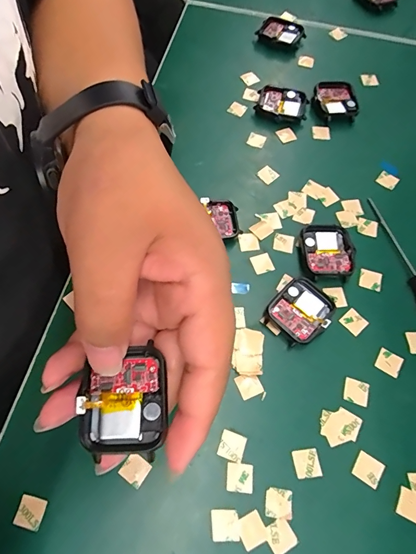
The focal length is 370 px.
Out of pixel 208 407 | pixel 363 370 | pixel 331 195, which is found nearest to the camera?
pixel 208 407

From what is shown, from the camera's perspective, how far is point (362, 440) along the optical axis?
9.82 inches

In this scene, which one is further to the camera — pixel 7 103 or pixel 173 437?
pixel 7 103

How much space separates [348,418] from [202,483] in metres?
0.102

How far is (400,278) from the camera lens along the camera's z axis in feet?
0.973

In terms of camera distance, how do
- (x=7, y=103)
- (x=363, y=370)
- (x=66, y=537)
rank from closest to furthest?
(x=7, y=103), (x=66, y=537), (x=363, y=370)

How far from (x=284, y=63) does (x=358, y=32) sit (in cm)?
10.1

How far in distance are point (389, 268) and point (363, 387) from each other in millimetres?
95

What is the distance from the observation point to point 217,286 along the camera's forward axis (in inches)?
5.96

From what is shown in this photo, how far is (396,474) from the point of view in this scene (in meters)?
0.244

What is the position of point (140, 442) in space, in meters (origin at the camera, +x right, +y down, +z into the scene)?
(-0.029, 0.069, 0.155)

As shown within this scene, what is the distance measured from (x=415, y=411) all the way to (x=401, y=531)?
7.0 cm

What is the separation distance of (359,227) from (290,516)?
21.6 centimetres

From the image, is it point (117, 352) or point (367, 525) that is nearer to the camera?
point (117, 352)

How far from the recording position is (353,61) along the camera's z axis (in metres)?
0.401

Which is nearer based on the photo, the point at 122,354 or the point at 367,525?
the point at 122,354

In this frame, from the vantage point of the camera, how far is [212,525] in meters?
0.222

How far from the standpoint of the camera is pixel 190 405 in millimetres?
153

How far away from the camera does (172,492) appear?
8.95 inches

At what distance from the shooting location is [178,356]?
167mm

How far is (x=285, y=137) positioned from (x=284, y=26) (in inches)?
5.88

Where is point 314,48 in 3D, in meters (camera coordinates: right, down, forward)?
(0.113, -0.247, 0.400)

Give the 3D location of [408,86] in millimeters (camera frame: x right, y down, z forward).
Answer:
(200, -192, 385)
